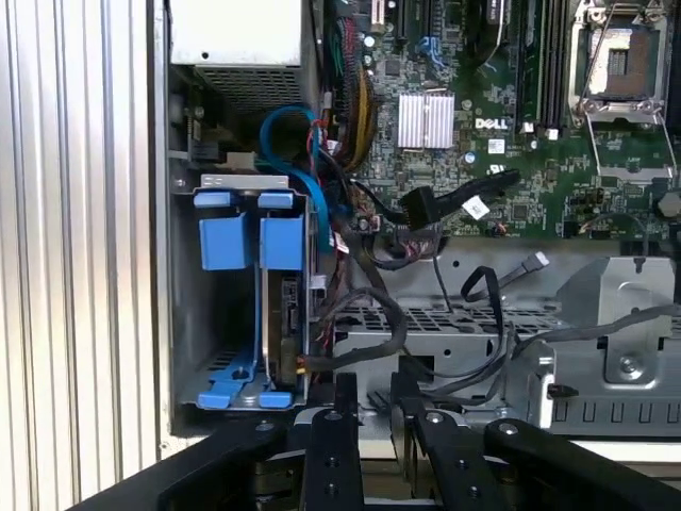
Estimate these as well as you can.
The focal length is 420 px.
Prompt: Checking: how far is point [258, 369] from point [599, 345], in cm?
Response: About 22.5 centimeters apart.

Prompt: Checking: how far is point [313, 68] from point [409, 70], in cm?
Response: About 11.2 centimeters apart.

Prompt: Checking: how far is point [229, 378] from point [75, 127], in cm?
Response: About 27.7 centimeters apart.

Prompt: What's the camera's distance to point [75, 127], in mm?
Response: About 366 millimeters from the camera.

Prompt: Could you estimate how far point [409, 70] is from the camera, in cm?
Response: Point [409, 70] sits about 33.5 centimeters away.

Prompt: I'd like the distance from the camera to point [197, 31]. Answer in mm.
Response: Maybe 196 millimeters.

